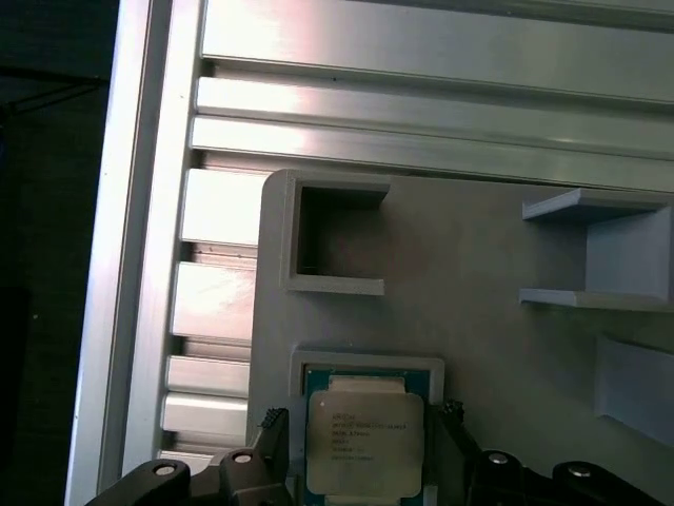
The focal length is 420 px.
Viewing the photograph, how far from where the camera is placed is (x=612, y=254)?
15.4 centimetres

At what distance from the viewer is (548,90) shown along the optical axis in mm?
179

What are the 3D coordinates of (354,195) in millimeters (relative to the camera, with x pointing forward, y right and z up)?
(145, 6, 22)

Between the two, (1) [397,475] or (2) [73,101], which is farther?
(2) [73,101]

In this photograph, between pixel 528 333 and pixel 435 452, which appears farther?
pixel 528 333

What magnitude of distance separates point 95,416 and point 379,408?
120 millimetres

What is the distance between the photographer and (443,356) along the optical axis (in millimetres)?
169

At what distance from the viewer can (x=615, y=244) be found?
0.15 metres

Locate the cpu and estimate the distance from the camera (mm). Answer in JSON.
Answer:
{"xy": [362, 444], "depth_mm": 152}

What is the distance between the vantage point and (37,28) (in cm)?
103.5

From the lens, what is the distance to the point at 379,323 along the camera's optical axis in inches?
6.68

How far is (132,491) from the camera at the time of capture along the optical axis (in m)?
0.09

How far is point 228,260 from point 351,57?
10.2 cm

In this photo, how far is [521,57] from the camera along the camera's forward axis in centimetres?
18.0

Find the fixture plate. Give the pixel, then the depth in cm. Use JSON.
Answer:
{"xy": [474, 253], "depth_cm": 17.1}

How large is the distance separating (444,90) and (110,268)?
0.534 feet

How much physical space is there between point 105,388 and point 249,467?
4.15 inches

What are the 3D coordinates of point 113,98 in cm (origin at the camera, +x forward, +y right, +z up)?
(17.7, -9.5, 6.9)

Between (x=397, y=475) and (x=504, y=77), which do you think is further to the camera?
(x=504, y=77)
